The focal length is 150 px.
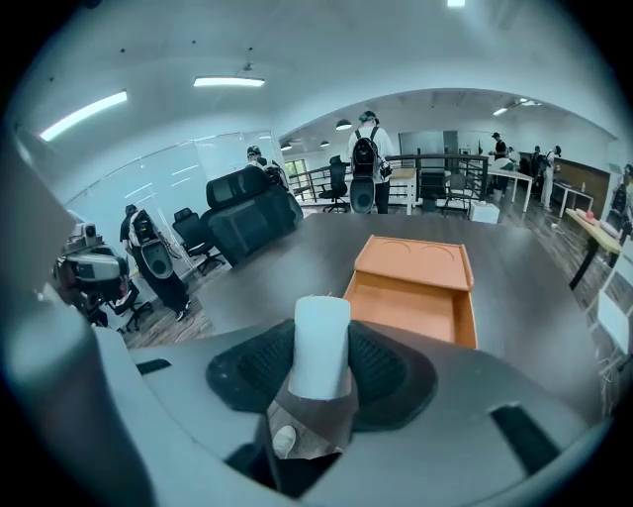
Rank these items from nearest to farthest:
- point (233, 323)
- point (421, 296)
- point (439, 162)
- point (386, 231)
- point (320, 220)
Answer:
point (421, 296) < point (233, 323) < point (386, 231) < point (320, 220) < point (439, 162)

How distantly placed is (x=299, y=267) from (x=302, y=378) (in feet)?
1.38

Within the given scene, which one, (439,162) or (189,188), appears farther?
(439,162)

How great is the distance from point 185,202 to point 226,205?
8.724ft

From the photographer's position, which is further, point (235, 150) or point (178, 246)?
point (235, 150)

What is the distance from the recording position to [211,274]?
220.1 centimetres

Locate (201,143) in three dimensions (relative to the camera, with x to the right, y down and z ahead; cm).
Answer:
(-241.6, -222.5, 220.9)

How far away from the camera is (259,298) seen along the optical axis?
16.77 inches

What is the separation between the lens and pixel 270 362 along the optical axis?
8.0cm

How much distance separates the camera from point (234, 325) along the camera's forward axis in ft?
1.17

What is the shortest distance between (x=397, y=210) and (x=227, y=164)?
372.5cm

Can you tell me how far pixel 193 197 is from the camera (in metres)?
2.34

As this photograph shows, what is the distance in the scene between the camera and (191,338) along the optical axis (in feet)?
3.85

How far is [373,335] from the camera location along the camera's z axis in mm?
88

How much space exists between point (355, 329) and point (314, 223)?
2.518ft

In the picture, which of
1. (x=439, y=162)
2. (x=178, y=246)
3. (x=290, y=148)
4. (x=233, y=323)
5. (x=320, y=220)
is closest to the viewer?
(x=233, y=323)

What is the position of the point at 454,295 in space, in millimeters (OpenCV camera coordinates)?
(294, 97, 249)

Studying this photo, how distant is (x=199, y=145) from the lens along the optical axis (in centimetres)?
218.9

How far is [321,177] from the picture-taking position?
359.7 centimetres

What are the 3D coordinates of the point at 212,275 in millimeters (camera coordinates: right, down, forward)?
(-1763, 417, 2165)

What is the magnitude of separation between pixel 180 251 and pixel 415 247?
3.37 meters

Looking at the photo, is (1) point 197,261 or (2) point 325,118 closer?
(1) point 197,261

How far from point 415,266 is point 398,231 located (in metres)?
0.30
